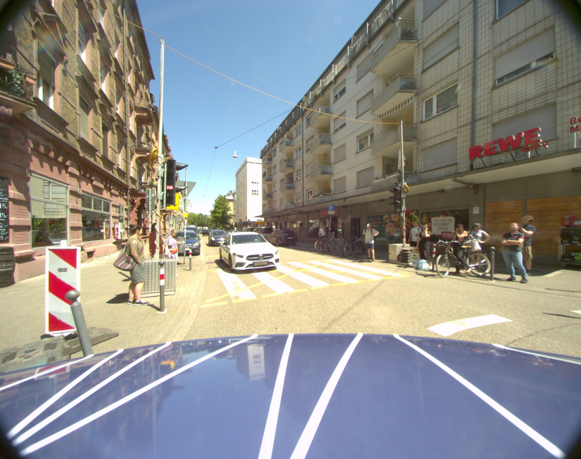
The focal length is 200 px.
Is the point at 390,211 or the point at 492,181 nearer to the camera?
the point at 492,181

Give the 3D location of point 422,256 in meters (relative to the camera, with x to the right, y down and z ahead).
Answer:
(4.78, 0.88, 7.45)

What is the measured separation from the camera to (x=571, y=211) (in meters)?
7.02

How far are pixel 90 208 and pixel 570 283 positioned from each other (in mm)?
20121

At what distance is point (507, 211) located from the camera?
27.7ft

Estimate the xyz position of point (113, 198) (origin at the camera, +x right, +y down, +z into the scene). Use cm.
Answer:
(-1139, -217, 1307)

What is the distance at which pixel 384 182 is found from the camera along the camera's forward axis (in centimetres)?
1232

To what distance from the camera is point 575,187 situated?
6.94 metres

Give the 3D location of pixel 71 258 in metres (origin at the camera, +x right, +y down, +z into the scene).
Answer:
(-8.66, 1.05, 8.02)

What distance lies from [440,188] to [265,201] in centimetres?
2940

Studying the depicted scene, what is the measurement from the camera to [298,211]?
23818 mm

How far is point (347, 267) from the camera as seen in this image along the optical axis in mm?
8963

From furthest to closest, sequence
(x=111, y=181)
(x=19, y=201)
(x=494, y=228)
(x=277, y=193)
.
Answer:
(x=277, y=193), (x=111, y=181), (x=494, y=228), (x=19, y=201)

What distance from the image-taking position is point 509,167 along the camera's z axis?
22.9 feet

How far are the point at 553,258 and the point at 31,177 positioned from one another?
1770cm

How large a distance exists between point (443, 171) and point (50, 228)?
656 inches

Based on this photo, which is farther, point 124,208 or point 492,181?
point 124,208

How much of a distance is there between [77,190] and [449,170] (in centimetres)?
1730

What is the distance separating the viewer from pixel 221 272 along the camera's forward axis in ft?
26.6

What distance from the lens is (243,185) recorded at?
54961 millimetres

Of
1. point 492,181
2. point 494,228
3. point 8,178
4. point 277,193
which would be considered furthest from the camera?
point 277,193

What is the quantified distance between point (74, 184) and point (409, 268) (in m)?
14.5

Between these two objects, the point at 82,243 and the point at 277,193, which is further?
the point at 277,193
